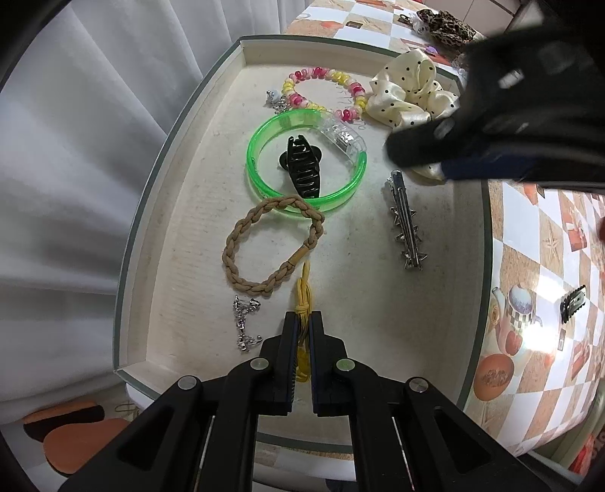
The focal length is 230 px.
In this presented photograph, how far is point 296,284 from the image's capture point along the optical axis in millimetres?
136

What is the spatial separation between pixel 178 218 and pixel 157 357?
101 millimetres

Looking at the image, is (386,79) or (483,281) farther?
(386,79)

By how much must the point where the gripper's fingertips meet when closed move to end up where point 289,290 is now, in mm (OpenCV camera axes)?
(-9, -16, 5)

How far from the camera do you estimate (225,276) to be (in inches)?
5.45

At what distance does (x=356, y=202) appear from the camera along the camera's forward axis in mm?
143

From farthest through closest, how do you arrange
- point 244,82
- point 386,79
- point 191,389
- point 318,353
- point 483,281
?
1. point 244,82
2. point 386,79
3. point 483,281
4. point 318,353
5. point 191,389

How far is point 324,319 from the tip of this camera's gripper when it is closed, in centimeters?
1.2

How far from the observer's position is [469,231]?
130 mm

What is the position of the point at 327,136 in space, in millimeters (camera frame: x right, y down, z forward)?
(16, -86, 148)

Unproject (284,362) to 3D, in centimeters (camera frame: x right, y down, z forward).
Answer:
(-0.8, 3.8, 8.1)

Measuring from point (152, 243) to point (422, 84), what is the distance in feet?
0.732

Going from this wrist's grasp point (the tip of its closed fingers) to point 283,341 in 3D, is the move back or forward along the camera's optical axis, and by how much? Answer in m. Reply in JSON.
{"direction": "back", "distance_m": 0.037}

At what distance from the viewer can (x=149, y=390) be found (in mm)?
102

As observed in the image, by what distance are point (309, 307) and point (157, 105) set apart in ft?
1.530

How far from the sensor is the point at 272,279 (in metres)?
0.133

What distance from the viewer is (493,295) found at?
137 mm

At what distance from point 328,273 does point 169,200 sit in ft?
0.389

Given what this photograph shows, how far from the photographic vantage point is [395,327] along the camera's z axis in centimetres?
13.2

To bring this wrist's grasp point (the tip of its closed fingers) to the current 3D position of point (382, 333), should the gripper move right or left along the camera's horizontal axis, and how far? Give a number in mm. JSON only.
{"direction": "right", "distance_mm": 48}

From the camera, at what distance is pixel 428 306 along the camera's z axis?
0.134 m

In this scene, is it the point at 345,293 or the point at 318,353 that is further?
the point at 345,293

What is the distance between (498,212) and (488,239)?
0.239 ft

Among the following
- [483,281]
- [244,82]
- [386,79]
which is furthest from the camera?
[244,82]

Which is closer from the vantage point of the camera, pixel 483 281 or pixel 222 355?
pixel 483 281

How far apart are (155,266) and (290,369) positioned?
0.392 ft

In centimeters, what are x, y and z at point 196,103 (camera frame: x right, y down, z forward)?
(-8.0, -11.6, 13.2)
